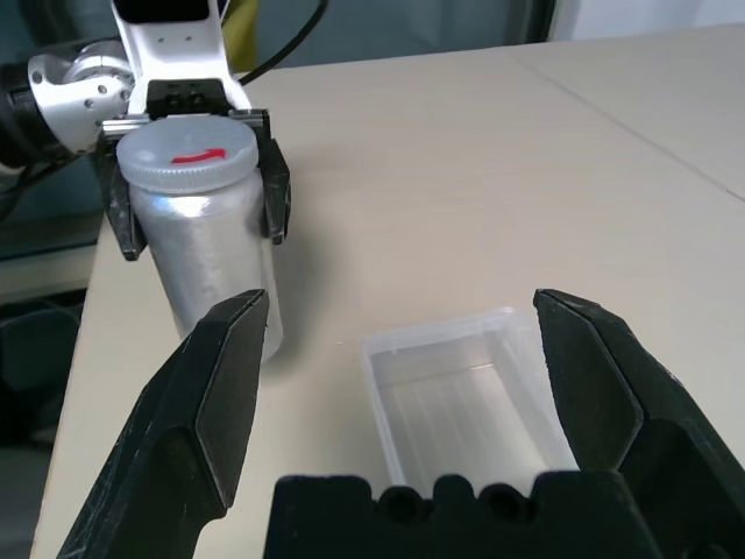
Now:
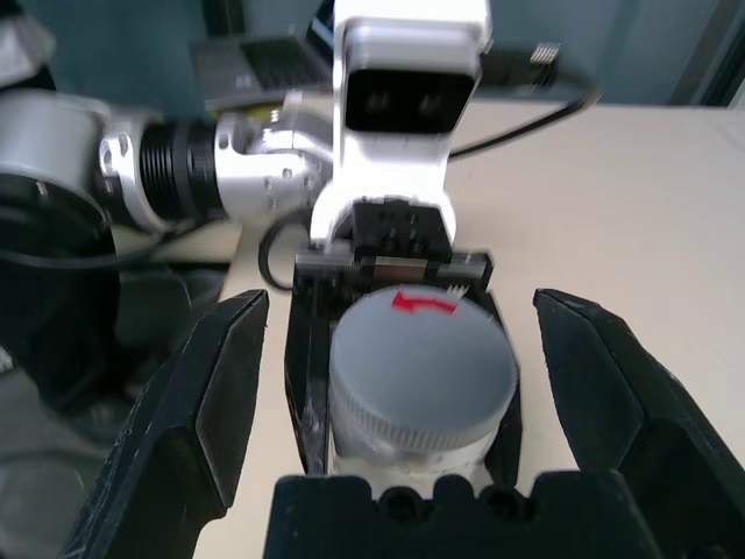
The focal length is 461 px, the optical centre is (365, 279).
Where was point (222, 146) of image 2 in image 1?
[37, 80]
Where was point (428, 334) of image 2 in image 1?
[201, 136]
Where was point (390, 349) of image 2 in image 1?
[170, 147]
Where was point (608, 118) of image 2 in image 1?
[430, 62]
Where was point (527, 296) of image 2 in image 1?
[368, 200]
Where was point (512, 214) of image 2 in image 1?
[352, 145]
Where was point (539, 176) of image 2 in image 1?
[374, 114]
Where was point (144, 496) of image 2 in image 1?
on the gripper
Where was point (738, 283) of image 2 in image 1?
[534, 161]
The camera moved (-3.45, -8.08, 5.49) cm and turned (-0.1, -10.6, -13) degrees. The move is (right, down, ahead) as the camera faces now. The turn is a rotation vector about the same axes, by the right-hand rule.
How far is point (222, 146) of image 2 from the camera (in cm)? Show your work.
Match in image 1: (37, 80)
Lens distortion: small
Without the rotation = (37, 80) rotated by (0.1, 10.6, 13) degrees = (197, 45)
Shift in y = 45 − 146 = -101 px
Pixels from centre = 45 − 279 = -234 px
Depth = (focal length × move down − pixels from centre × move ahead) ÷ shift = (461 × (-8.08) − (-234) × 5.49) ÷ (-101) = (-3724.88 − (-1284.66)) ÷ (-101) = -2440.22 ÷ (-101) = 24.2 cm
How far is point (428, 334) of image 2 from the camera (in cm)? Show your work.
Match in image 1: (201, 136)
Lens distortion: small
Without the rotation = (201, 136) rotated by (0.1, 10.6, 13) degrees = (326, 118)
Shift in y = 118 − 334 = -216 px
Pixels from centre = 118 − 279 = -161 px
Depth = (focal length × move down − pixels from centre × move ahead) ÷ shift = (461 × (-8.08) − (-161) × 5.49) ÷ (-216) = (-3724.88 − (-883.89)) ÷ (-216) = -2840.99 ÷ (-216) = 13.2 cm
